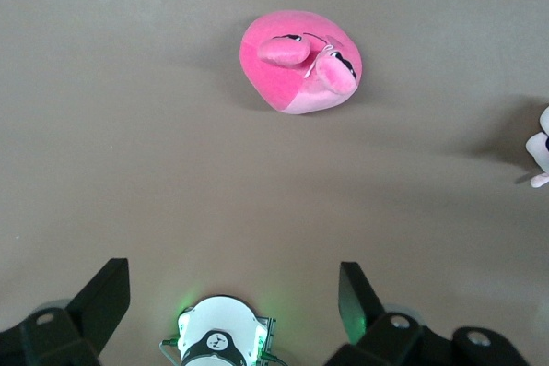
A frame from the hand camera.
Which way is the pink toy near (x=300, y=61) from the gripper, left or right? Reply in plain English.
Right, as far as I can tell.
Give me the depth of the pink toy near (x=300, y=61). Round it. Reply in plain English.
It's roughly 41cm from the lens.
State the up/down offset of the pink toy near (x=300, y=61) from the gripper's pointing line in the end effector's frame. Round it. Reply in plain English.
14cm up in the wrist view.
